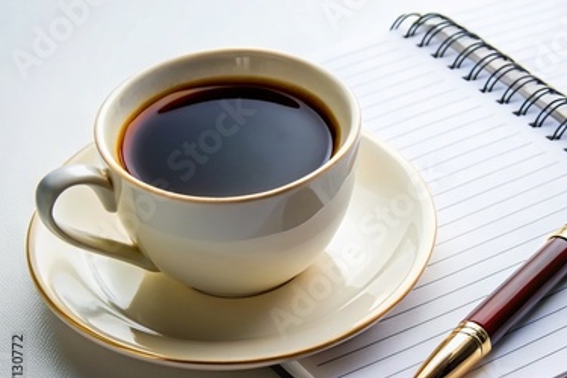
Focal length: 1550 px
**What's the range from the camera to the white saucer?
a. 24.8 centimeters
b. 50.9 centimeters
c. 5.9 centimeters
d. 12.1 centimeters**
b

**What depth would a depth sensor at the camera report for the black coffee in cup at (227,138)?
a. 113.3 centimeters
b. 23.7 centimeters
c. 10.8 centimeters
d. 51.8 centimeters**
d

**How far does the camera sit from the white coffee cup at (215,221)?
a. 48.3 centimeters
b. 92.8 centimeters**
a

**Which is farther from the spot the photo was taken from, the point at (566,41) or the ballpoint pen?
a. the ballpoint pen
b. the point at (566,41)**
b

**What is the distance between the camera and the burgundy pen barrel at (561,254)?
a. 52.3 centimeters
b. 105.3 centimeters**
a

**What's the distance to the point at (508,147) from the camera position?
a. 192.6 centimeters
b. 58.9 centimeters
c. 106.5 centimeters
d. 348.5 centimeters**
b

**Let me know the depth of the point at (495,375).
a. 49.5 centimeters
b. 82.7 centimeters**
a

